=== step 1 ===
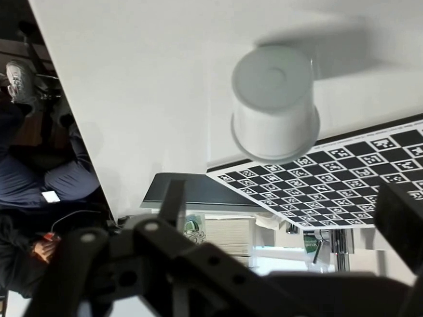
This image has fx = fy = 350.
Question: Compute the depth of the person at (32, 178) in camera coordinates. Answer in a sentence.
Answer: The estimated depth of the person at (32, 178) from the camera is 164.2 cm.

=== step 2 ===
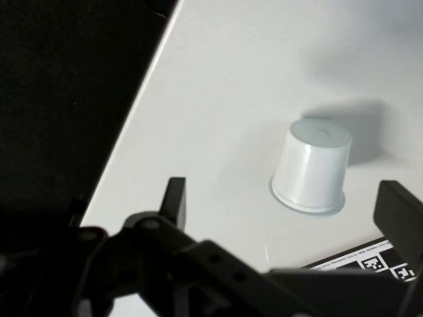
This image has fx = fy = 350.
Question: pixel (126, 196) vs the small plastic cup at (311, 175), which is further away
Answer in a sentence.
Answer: Of pixel (126, 196) and the small plastic cup at (311, 175), the one with the larger depth is pixel (126, 196).

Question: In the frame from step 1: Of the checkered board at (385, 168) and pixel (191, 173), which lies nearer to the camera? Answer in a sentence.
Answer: In the depth comparison of the checkered board at (385, 168) and pixel (191, 173), the closer one is the checkered board at (385, 168).

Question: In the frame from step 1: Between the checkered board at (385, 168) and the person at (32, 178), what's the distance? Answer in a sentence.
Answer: A straight line from the checkered board at (385, 168) to the person at (32, 178) would be 164.7 cm long.

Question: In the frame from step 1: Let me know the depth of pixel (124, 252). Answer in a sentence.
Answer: Looking through the camera, pixel (124, 252) is about 11.1 cm away.

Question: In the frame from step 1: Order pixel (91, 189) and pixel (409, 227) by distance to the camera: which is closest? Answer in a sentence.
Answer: Looking at pixel (91, 189) and pixel (409, 227), the camera sits closer to pixel (409, 227).

